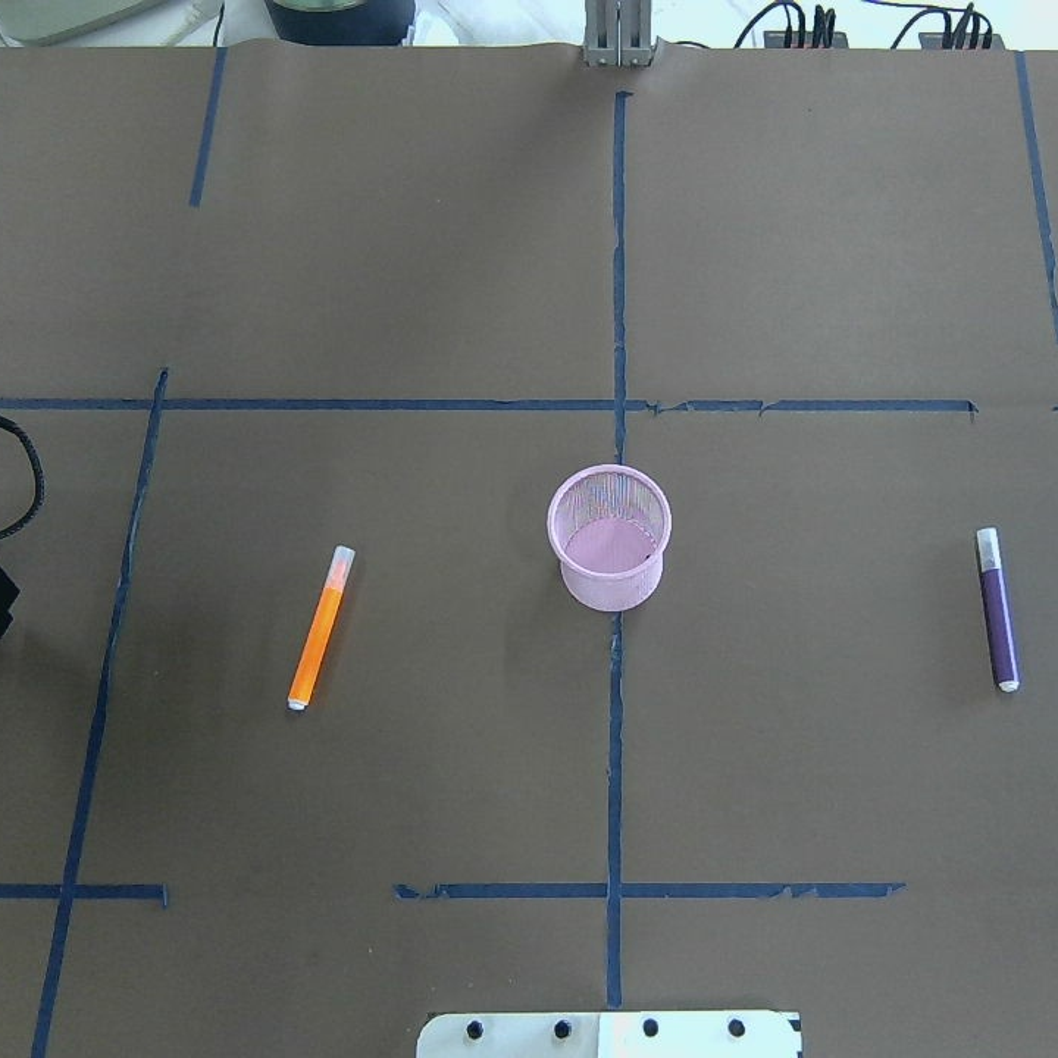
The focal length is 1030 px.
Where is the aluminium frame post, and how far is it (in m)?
(617, 33), 0.989 m
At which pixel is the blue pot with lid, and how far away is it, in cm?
(318, 22), 109.6 cm
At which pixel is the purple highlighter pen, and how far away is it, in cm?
(999, 625), 82.4 cm
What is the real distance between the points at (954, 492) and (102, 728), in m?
0.710
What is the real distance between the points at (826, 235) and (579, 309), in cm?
24.4
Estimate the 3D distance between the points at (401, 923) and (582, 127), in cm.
73.9
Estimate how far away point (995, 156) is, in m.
0.997
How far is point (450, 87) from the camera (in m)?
1.025
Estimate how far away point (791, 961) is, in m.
0.740
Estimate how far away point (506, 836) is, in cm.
76.7
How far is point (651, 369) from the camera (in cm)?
90.9
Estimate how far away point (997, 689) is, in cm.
81.7
